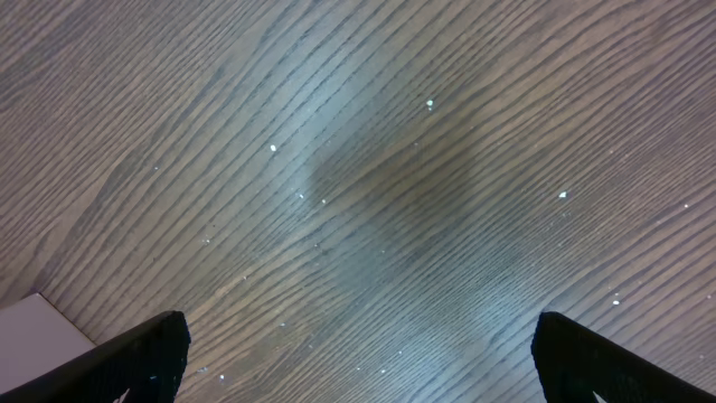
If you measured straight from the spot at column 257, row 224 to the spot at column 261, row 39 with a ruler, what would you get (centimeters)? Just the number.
13.1
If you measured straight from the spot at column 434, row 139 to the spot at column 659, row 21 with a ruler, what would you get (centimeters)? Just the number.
16.7
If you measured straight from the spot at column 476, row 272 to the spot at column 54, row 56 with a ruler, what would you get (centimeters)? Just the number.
34.4
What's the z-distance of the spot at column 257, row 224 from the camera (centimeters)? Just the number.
27.3
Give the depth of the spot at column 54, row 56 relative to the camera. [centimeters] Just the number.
25.4
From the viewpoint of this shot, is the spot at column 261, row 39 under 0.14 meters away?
No.
